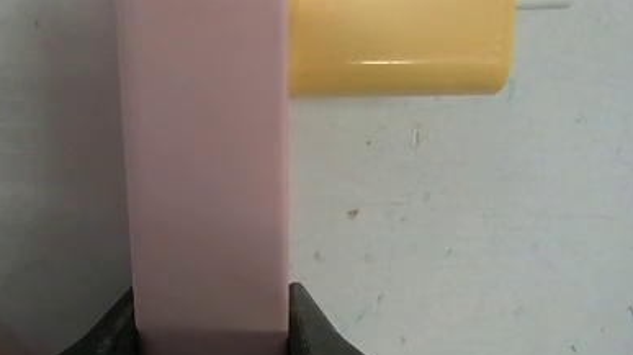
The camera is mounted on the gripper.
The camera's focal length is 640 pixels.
Operator: Drag the flat pink socket horizontally toward the nearest side edge of the frame. Which of its sides is at the front, right or left?
[1] left
[2] right
Robot: [1]
Operator: Which way, left or right, is the wrong direction to pan the camera to centre the flat pink socket?
[1] right
[2] left
Robot: [1]
